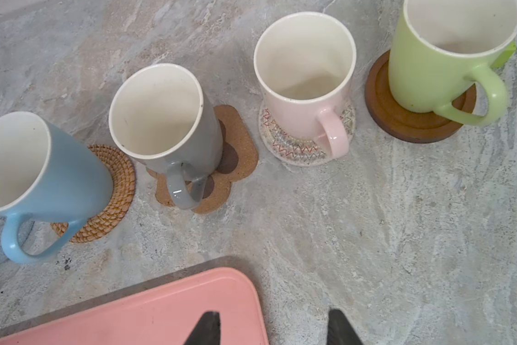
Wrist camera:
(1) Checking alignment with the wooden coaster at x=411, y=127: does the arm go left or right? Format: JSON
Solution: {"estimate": "right"}
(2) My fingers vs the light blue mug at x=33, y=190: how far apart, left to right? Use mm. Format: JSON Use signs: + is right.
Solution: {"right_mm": -188}
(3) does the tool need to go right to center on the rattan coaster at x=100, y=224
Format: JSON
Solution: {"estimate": false}
